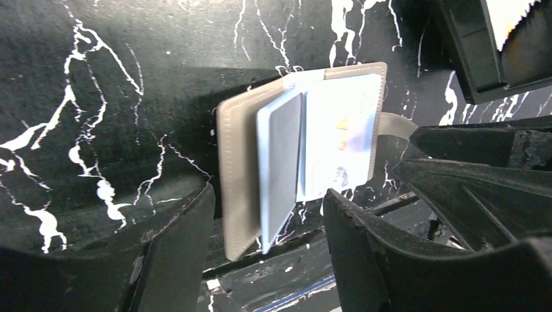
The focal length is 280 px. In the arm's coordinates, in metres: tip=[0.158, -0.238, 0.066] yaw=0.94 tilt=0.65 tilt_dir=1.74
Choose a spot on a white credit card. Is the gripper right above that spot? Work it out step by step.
White credit card: pixel (342, 99)
Where the gripper would land: (262, 188)
Error right in the image: about 0.078 m
Error up in the image: about 0.034 m
Image right, in the arm's axes = (cos(yaw), sin(yaw)) = (cos(0.94), sin(0.94)) = (0.590, 0.808)
Image up, in the arm's axes = (-sin(yaw), cos(yaw)) = (-0.808, 0.590)
Move = error right * image right + error up * image up = 0.078 * (0.590, 0.808) + 0.034 * (-0.808, 0.590) = (0.019, 0.083) m
New position = tip + move = (0.158, -0.238) + (0.019, 0.083) = (0.177, -0.155) m
Length of the move = sqrt(0.019^2 + 0.083^2) = 0.085 m
Lined up (within 0.02 m)? 0.085 >= 0.02, so no
